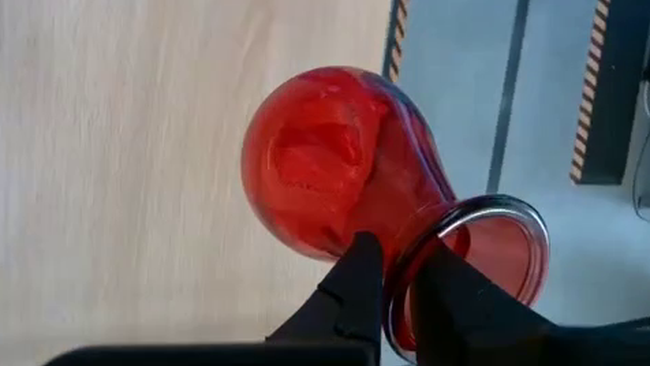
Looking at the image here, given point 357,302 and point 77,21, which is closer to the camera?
point 357,302

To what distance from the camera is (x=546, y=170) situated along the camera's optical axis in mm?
1960

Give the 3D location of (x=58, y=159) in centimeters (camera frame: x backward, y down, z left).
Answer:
(-20.7, -1.1, 12.1)

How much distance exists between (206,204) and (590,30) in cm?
225.6

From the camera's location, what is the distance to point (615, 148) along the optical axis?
2.16 m

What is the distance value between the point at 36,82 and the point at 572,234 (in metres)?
2.40

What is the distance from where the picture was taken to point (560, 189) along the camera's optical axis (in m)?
2.03

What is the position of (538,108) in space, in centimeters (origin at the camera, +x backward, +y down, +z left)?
(-186.4, -32.4, -93.1)

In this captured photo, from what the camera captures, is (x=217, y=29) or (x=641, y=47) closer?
(x=217, y=29)

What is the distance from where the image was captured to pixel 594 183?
7.003 ft

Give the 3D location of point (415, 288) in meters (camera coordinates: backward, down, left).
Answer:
(-0.082, 0.020, -0.017)

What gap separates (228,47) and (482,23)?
1633mm

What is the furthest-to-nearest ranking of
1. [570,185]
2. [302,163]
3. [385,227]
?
[570,185] > [302,163] > [385,227]

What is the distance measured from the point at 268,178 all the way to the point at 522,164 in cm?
193.6

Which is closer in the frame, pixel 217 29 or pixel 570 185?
pixel 217 29

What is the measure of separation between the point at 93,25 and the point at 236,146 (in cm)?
8.7

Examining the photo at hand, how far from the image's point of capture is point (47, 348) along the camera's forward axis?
0.22m

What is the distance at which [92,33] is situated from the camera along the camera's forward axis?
0.20 meters

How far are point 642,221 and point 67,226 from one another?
3.00 metres

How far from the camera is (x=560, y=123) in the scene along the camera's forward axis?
195.4 cm

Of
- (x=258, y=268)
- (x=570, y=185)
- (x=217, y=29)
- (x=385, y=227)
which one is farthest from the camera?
(x=570, y=185)

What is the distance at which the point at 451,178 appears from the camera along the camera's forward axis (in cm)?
168.5

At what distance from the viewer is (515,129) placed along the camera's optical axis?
1.81 m
